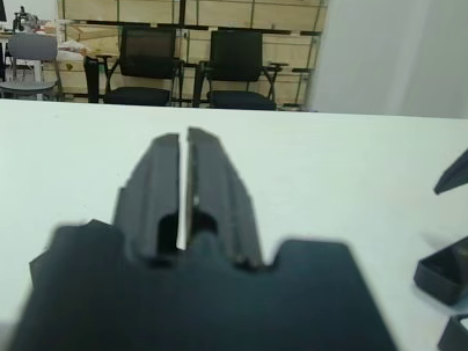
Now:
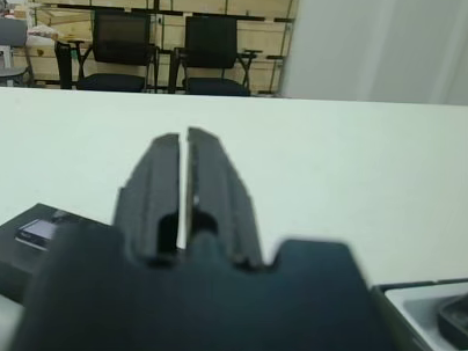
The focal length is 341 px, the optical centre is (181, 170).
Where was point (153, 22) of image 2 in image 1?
[178, 37]
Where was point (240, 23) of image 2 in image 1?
[265, 37]
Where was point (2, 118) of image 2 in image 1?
[41, 130]
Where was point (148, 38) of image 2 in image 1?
[174, 52]
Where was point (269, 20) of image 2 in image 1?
[295, 33]
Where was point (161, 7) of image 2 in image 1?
[187, 22]
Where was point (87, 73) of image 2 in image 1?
[114, 87]
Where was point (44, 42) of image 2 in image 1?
[73, 57]
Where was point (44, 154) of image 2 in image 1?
[84, 166]
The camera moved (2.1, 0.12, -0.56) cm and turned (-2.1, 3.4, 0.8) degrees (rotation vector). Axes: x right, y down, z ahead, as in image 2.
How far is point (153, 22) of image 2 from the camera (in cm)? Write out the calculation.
In image 1: (178, 37)
Lens distortion: small
Without the rotation = (178, 37) rotated by (2.1, -3.4, -0.8) degrees = (156, 22)
Parallax in x = 156 - 153 = 3 px, too small to triangulate
Depth by eye ≈ 273.0 cm
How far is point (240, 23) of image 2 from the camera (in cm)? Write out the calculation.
In image 1: (265, 37)
Lens distortion: small
Without the rotation = (265, 37) rotated by (2.1, -3.4, -0.8) degrees = (243, 23)
Parallax in x = 243 - 240 = 3 px, too small to triangulate
Depth by eye ≈ 270.5 cm
